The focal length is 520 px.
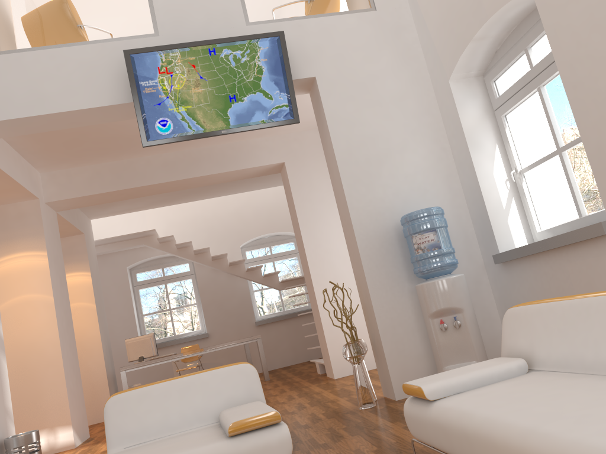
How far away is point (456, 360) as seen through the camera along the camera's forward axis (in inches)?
164

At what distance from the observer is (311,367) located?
30.0 feet

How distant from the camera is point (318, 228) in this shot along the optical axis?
7.16 m

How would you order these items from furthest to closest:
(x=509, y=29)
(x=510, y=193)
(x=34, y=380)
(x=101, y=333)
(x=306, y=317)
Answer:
(x=306, y=317)
(x=101, y=333)
(x=34, y=380)
(x=510, y=193)
(x=509, y=29)

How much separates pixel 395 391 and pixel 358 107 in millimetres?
2566

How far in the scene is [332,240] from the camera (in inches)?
282

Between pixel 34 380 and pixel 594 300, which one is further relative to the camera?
pixel 34 380

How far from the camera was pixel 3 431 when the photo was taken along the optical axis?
423 cm

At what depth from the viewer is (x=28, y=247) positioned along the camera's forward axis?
635 centimetres

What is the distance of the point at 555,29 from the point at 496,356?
107 inches

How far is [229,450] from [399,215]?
2819mm

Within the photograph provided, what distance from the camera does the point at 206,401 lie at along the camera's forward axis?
3086 mm

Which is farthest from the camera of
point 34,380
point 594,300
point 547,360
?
point 34,380

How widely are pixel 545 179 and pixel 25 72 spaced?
4.65 m

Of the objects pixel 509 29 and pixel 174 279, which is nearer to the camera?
pixel 509 29

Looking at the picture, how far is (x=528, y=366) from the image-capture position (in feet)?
7.95

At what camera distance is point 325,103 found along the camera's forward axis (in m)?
4.87

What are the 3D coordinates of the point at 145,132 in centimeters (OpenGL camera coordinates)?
(-134, 80, -445)

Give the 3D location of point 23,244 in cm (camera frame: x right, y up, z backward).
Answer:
(-337, -21, -635)

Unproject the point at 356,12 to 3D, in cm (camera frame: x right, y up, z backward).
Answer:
(52, 211, -514)

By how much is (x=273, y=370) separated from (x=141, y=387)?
7422 millimetres

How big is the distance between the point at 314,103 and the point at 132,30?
180 cm

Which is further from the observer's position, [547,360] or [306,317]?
[306,317]
